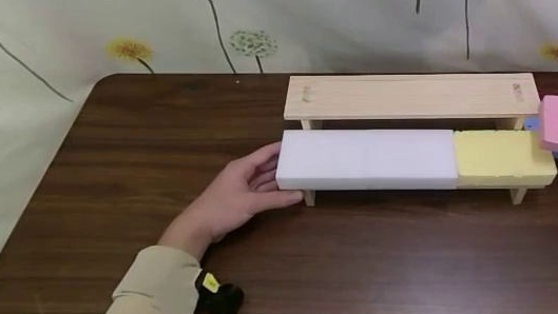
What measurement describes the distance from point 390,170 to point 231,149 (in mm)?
234

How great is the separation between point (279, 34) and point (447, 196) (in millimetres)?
326

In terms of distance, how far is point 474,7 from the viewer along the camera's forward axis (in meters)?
0.58

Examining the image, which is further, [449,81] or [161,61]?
[161,61]

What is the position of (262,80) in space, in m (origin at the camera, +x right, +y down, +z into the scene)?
(-0.026, -0.125, 0.767)

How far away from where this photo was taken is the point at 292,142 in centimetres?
59.1

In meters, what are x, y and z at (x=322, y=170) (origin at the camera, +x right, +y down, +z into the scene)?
(0.047, 0.017, 0.572)

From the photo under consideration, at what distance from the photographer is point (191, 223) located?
581mm

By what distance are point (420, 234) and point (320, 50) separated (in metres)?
0.31

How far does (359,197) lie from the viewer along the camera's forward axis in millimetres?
631

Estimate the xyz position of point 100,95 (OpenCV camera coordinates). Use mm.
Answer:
(-261, -104, 805)

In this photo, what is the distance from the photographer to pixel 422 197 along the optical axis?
2.010 ft

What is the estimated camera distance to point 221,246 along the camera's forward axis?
627 millimetres

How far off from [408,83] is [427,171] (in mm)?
119

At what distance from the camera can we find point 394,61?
0.72m

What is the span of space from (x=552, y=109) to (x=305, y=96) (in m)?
0.28

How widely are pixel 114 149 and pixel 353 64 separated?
1.152 ft

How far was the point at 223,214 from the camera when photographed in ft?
1.92

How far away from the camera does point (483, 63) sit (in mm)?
694
